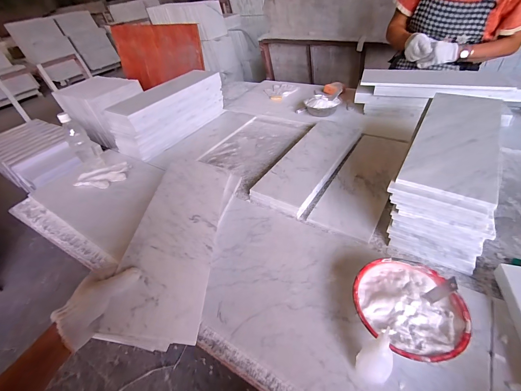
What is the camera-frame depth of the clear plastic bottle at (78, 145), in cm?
86.6
